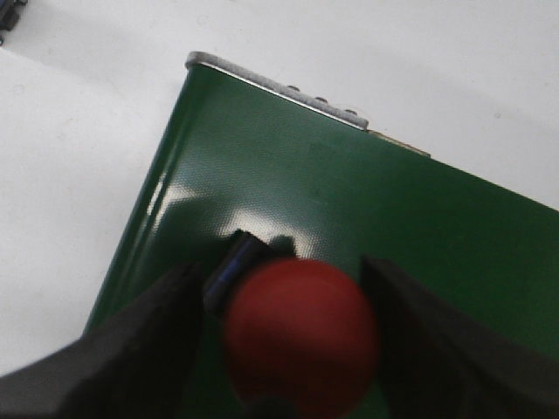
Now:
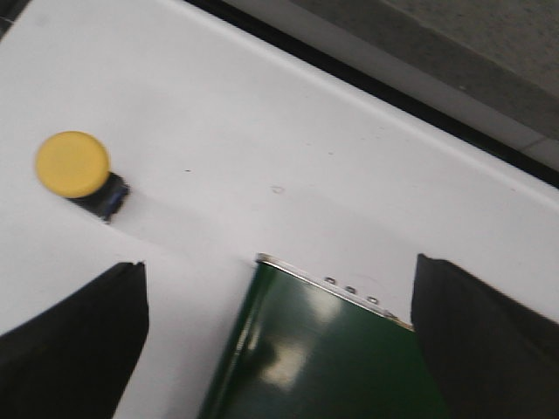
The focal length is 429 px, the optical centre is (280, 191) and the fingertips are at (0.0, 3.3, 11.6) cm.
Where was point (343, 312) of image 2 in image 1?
[307, 124]
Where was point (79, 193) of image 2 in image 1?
out of view
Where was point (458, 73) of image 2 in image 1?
out of view
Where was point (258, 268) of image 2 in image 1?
[191, 73]
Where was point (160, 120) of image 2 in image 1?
out of view
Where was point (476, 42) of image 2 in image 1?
out of view
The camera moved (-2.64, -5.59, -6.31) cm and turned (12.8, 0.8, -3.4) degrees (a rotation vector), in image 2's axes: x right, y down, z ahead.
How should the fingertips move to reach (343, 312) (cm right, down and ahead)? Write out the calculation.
Same point in image 1: (307, 124)
Lens distortion: small
Without the rotation = (307, 124) rotated by (-12.8, -0.8, 3.4) degrees = (302, 222)
Disparity in y = 222 - 312 = -90 px
Pixels from centre = 222 - 191 = 31 px
Depth = (focal length * move down - pixels from centre * move ahead) / disparity = (429 * (-5.59) - 31 * (-6.31)) / (-90) = (-2398.11 - (-195.61)) / (-90) = -2202.5 / (-90) = 24.5 cm
Right of the camera = (x - centre x) * depth / focal length = (343 - 280) * 24.5 / 429 = 3.6 cm
Down from the camera = (y - centre y) * depth / focal length = (312 - 191) * 24.5 / 429 = 6.9 cm
Offset = (right, down, depth) - fingertips = (3.6, 6.9, 24.5) - (0.0, 3.3, 11.6) = (3.6, 3.6, 12.9) cm
Between the fingers? no
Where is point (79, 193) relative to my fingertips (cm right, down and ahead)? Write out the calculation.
Same point in image 1: out of view, so can't triangulate
Depth by eye ≈ 23.8 cm
Right of the camera ≈ -11.0 cm
Down from the camera ≈ 0.1 cm
Offset = (right, down, depth) - fingertips = (-11.0, 0.1, 23.8) - (0.0, 3.3, 11.6) = (-11.0, -3.2, 12.2) cm
Between the fingers? no
